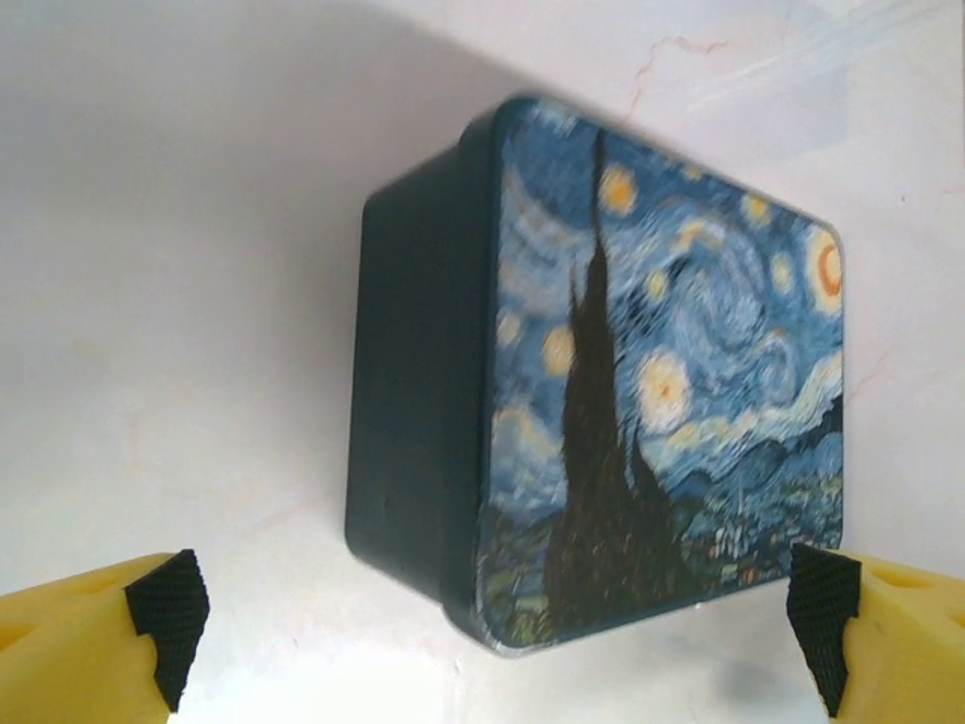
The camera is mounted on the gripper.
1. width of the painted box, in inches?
5 inches
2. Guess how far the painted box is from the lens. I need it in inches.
6 inches
